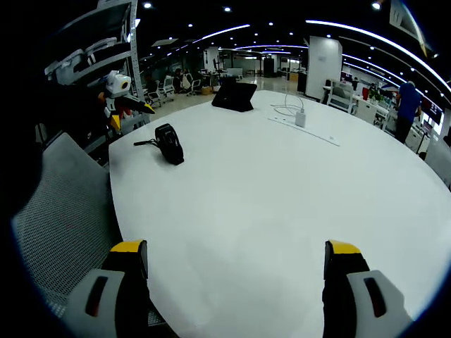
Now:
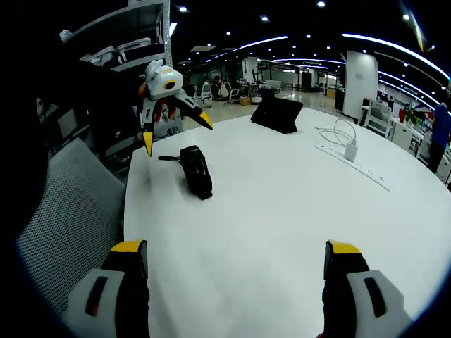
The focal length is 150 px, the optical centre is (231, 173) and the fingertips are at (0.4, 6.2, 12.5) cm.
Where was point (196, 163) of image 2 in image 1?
[169, 135]
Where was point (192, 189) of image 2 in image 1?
[167, 158]
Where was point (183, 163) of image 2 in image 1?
[158, 140]
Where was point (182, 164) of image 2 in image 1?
[157, 141]
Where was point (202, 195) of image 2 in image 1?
[175, 162]
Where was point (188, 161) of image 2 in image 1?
[162, 136]
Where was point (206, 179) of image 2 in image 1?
[178, 149]
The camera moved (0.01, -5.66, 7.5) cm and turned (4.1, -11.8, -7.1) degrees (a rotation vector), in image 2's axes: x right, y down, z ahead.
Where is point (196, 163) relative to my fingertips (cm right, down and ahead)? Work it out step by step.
Match in image 1: (169, 135)
Lens distortion: too large to triangulate
Estimated depth ≈ 27.4 cm
Right of the camera = (x − centre x) × depth ÷ focal length = (196 − 231) × 27.4 ÷ 150 = -6.4 cm
Down from the camera = (y − centre y) × depth ÷ focal length = (163 − 173) × 27.4 ÷ 150 = -1.8 cm
From the fingertips = (right, down, depth) − fingertips = (-6.4, -1.8, 27.4) − (0.4, 6.2, 12.5) = (-6.8, -8.0, 14.9) cm
Is that point where the fingertips would close? no
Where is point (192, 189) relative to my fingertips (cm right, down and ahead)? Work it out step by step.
Match in image 1: (167, 158)
Lens distortion: too large to triangulate
Estimated depth ≈ 29.8 cm
Right of the camera ≈ -7.9 cm
Down from the camera ≈ 3.4 cm
From the fingertips = (right, down, depth) − fingertips = (-7.9, 3.4, 29.8) − (0.4, 6.2, 12.5) = (-8.3, -2.8, 17.3) cm
Is that point where the fingertips would close? no
